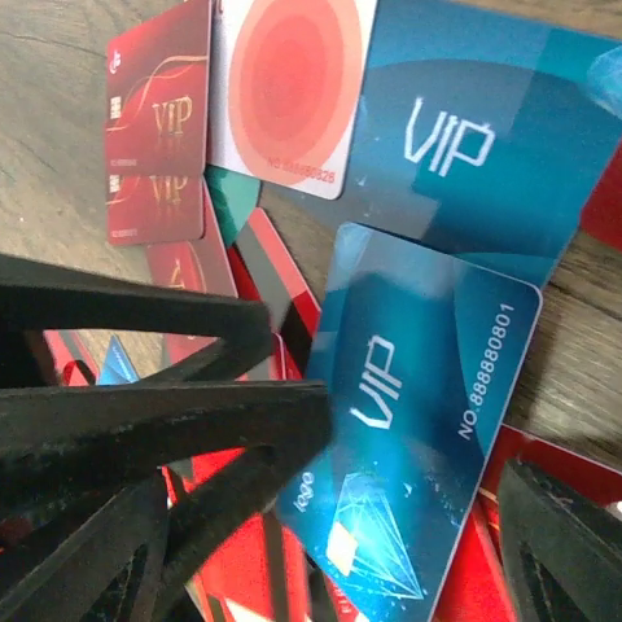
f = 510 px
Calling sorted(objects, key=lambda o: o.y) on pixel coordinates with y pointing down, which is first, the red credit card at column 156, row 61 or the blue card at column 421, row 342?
The red credit card
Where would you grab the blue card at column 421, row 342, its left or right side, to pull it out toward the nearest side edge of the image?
Right
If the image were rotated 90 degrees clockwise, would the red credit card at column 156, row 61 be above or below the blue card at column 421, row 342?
Above
